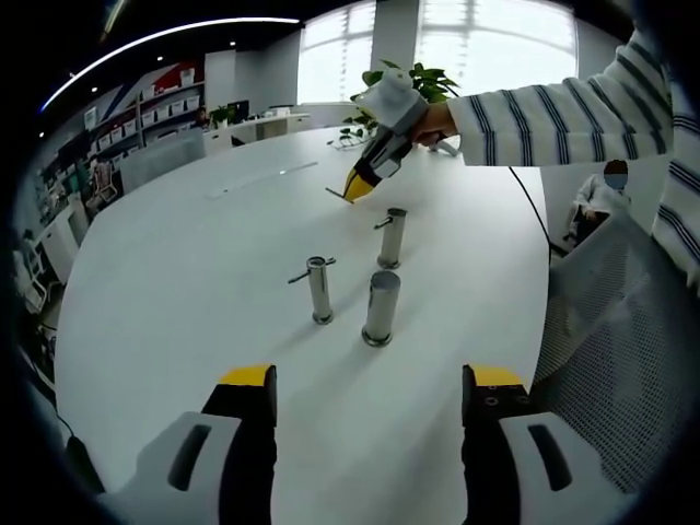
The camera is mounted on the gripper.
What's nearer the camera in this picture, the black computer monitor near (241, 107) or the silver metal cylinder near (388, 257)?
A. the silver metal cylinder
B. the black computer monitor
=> A.
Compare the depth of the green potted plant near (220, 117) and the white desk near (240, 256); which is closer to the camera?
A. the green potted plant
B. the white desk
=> B.
